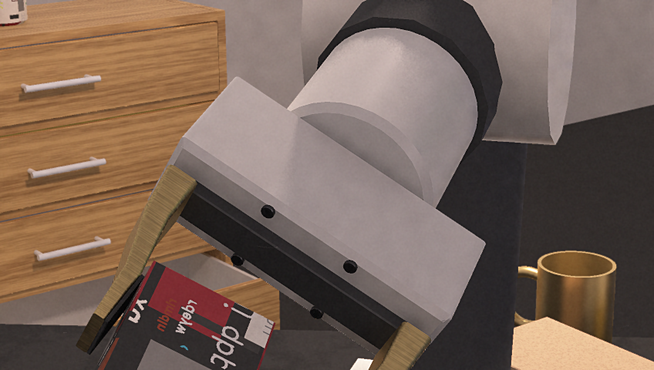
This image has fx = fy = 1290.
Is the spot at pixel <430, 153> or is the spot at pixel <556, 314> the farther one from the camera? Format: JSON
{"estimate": "spot at pixel <556, 314>"}
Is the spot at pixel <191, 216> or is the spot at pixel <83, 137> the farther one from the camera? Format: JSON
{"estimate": "spot at pixel <83, 137>"}
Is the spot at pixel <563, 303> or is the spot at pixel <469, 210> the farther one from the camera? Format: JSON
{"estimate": "spot at pixel <563, 303>"}
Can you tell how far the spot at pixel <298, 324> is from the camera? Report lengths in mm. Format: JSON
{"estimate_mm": 2924}
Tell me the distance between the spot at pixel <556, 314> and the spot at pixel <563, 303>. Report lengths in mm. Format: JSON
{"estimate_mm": 14}
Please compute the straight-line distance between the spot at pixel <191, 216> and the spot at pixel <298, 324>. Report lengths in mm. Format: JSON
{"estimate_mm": 2493}
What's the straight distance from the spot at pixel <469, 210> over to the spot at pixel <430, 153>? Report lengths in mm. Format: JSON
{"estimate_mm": 261}
